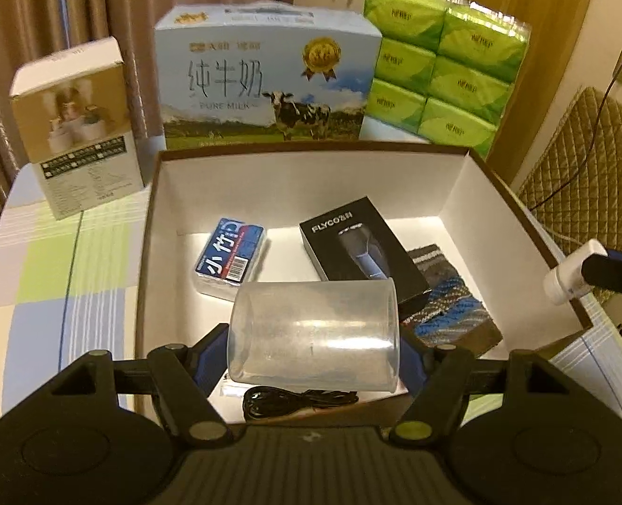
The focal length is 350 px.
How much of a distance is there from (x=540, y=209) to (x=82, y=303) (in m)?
0.958

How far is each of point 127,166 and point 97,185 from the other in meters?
0.043

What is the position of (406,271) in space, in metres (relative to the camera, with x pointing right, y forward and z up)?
(0.082, 0.294, -0.017)

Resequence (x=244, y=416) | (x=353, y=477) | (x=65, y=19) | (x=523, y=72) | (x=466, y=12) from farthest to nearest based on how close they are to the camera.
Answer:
(x=65, y=19)
(x=523, y=72)
(x=466, y=12)
(x=244, y=416)
(x=353, y=477)

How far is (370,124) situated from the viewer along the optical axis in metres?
0.542

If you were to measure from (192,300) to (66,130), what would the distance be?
0.219m

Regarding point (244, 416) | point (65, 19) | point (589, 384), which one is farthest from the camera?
point (65, 19)

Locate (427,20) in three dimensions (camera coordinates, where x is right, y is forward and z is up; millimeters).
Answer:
(163, 391, 324)

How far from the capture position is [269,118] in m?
0.388

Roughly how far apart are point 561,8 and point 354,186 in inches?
25.86

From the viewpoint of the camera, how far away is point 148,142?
45.2cm

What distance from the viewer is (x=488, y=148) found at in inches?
19.46

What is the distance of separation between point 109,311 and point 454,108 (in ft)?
1.739

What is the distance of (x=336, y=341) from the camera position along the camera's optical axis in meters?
0.121

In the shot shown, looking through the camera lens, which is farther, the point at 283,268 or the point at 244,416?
the point at 283,268

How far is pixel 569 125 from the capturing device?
0.625 metres

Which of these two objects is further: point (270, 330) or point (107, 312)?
point (107, 312)

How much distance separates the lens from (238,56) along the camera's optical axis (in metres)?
0.319

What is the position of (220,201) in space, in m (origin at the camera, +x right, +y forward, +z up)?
(-0.087, 0.326, 0.049)

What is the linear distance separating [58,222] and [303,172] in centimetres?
29.9

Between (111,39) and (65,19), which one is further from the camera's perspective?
(65,19)

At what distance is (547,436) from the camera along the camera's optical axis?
0.162 feet

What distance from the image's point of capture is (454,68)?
0.430 meters
